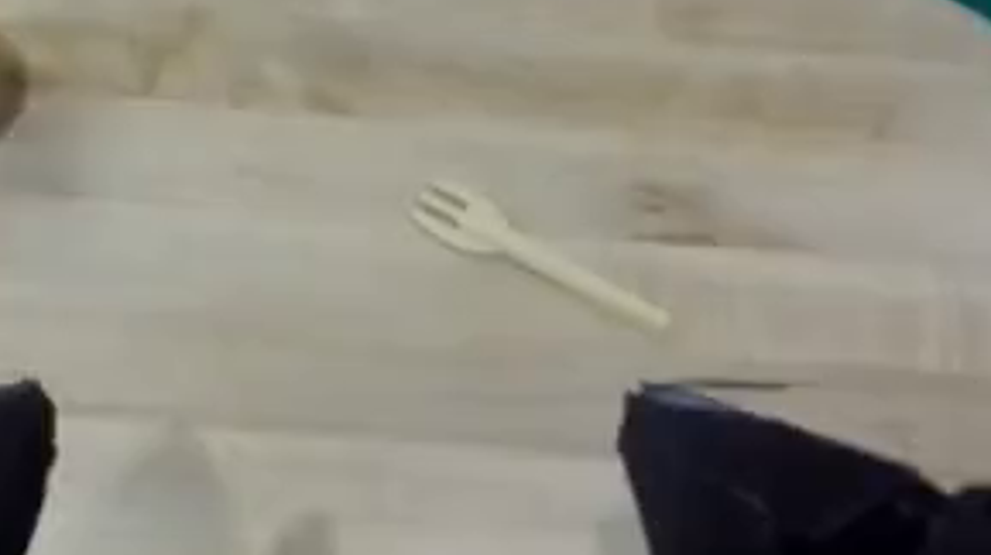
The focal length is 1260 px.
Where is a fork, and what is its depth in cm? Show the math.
Location: (457, 217)
Endpoints: (420, 197), (668, 321)
Apparent span = √((668 - 420)² + (321 - 197)²) = 277 px
True span ≈ 11.2 cm
Distance = focal length · true span / apparent span = 1260 · 11.2 / 277 = 50.9 cm
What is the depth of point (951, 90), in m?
0.54
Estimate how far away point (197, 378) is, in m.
0.49
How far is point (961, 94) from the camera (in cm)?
53.7
